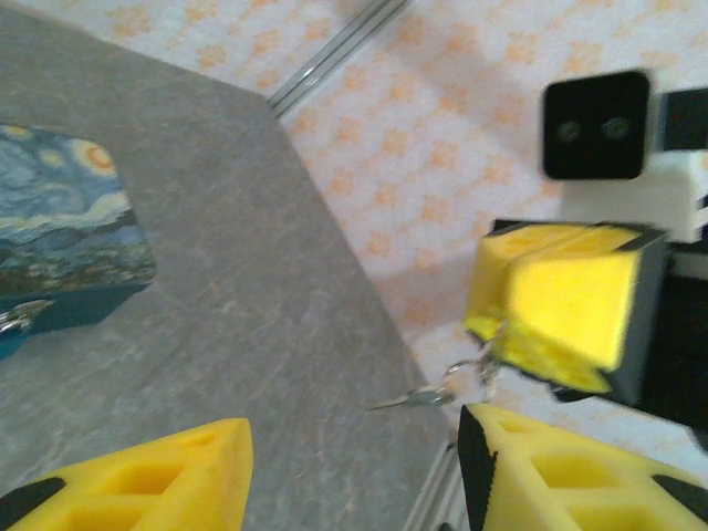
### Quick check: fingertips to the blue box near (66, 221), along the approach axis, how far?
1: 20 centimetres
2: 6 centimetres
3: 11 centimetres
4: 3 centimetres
1: 20 centimetres

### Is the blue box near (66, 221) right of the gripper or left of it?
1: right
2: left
2: left

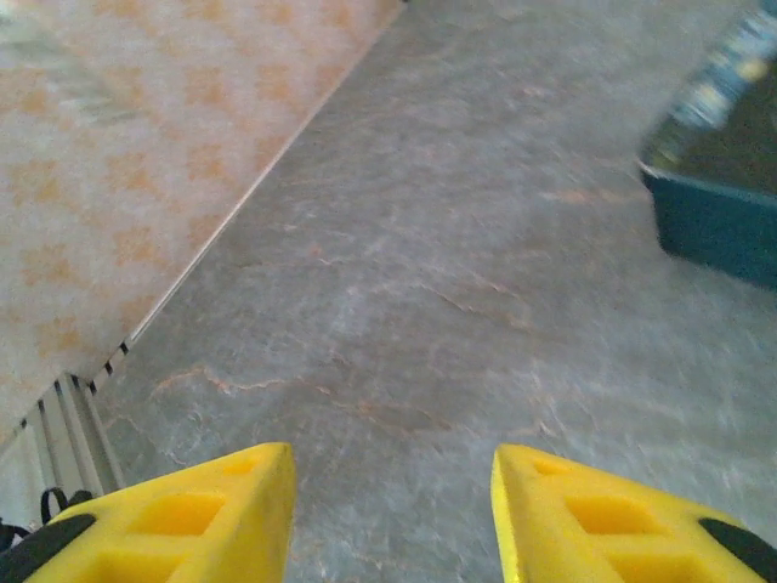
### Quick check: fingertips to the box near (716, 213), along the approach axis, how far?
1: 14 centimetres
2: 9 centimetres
1: 14 centimetres

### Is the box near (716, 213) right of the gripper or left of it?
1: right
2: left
1: right

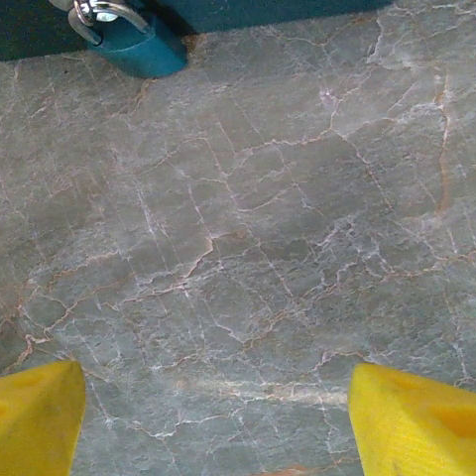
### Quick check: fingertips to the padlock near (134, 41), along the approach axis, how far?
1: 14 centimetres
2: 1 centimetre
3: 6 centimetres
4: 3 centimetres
3: 6 centimetres

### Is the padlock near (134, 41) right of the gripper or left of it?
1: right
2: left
2: left

